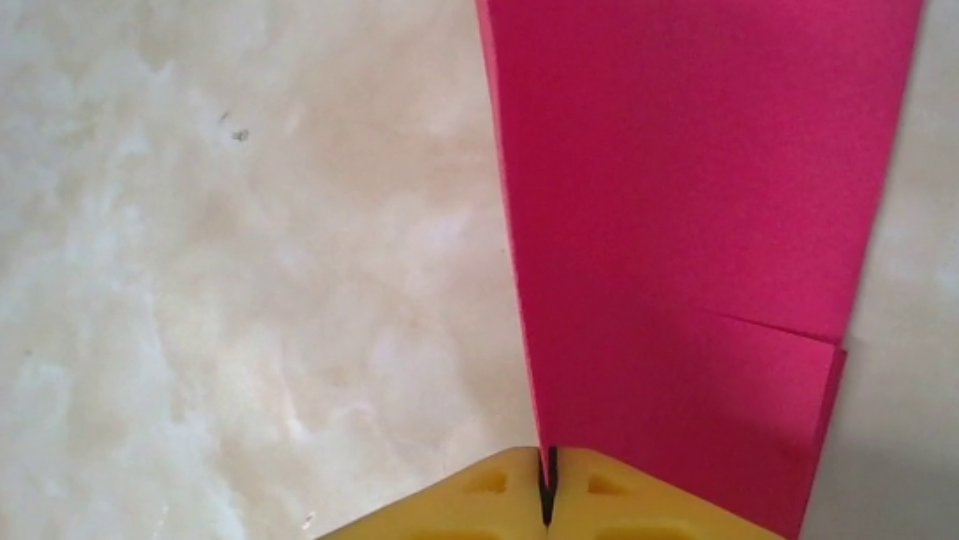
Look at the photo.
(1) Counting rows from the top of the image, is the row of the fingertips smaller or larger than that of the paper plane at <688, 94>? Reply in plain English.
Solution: The row number is larger for the fingertips.
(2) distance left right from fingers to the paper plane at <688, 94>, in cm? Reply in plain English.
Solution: The TCP must translate sideways to align with the paper plane at <688, 94>, by 2.4 cm to the right.
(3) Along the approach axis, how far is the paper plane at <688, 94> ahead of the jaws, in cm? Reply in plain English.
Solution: The paper plane at <688, 94> lies ahead of the gripper tips, along the gripper axis, by 4.9 cm.
